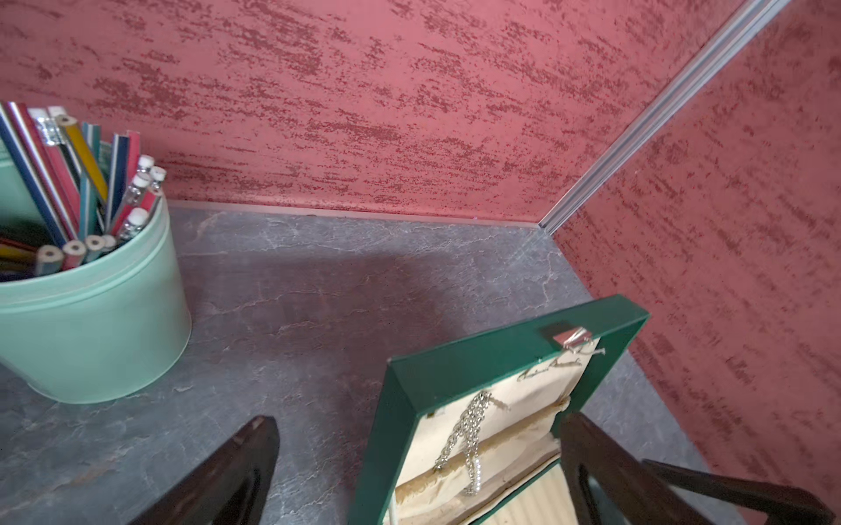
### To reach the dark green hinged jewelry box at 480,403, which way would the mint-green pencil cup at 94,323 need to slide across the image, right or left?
right

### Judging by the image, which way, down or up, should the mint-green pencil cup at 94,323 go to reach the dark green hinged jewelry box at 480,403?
down

